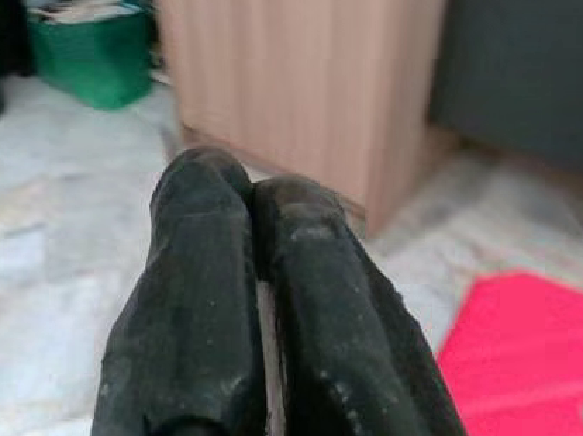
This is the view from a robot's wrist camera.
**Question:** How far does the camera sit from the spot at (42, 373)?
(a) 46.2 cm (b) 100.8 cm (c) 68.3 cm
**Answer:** b

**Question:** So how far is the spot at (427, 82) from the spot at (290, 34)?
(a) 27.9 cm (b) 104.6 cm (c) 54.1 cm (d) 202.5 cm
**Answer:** a

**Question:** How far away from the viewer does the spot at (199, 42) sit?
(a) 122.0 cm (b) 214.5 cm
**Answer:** a

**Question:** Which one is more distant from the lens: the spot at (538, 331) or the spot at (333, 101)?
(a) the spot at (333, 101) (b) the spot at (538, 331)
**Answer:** a

